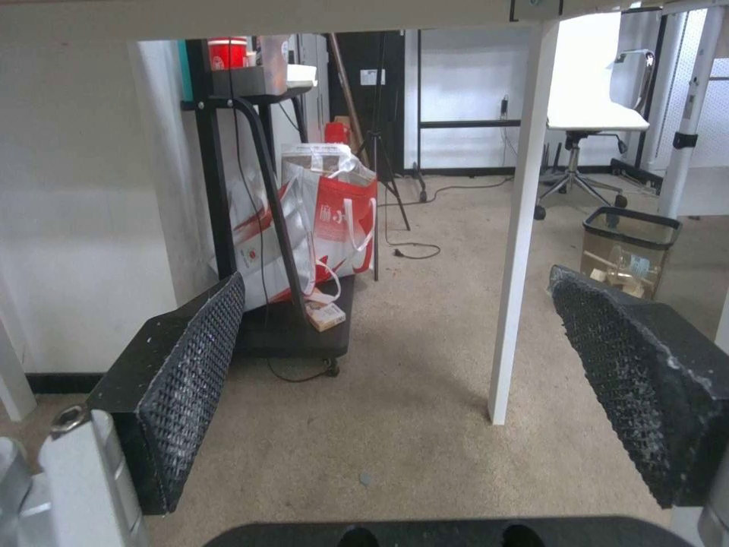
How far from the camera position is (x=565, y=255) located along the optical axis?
1.73 meters

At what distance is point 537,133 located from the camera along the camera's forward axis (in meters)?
0.70

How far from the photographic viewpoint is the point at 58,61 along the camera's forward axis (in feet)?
2.49

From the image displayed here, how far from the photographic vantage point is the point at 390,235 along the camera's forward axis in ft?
6.22

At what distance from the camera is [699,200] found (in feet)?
4.08

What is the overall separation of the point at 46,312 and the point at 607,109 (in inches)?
100.96

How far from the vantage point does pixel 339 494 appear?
0.83 meters

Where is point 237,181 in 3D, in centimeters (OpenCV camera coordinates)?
(-36.3, -20.6, 105.8)

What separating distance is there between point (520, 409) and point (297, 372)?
636 mm

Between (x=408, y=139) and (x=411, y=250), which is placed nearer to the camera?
(x=411, y=250)

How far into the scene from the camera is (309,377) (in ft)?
3.54

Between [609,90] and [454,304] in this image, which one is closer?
[454,304]

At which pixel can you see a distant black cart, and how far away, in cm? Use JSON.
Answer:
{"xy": [288, 335], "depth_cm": 104.5}

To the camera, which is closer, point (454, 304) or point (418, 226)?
point (454, 304)

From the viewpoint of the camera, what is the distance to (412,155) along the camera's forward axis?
9.042 feet

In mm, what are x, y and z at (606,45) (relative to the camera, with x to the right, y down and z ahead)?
(1412, -1010, 2121)

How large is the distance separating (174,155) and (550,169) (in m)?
2.60

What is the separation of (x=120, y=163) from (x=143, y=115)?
0.10 metres
